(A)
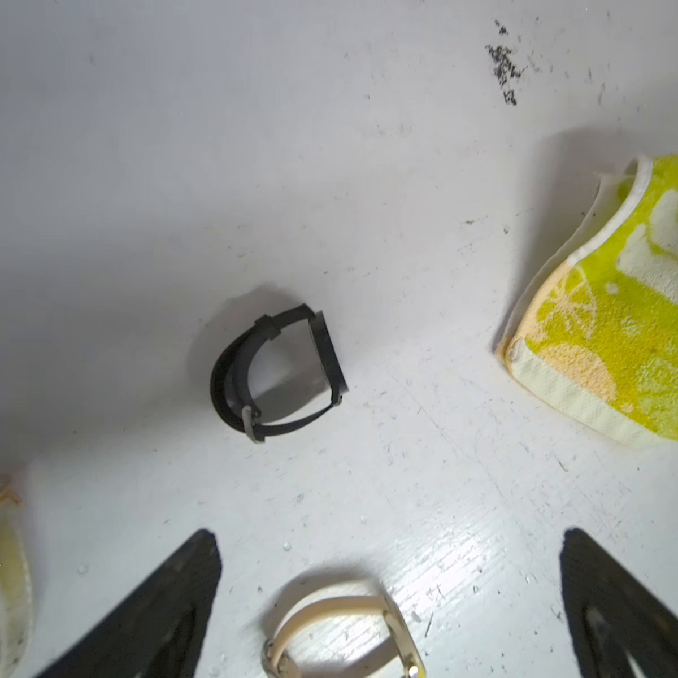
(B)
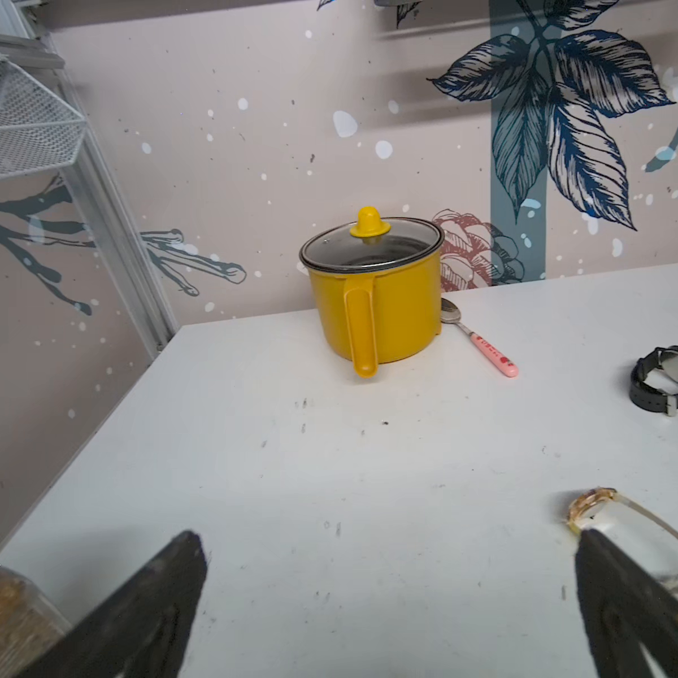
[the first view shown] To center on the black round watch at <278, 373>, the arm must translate left.
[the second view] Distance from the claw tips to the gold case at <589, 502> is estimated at 239 millimetres.
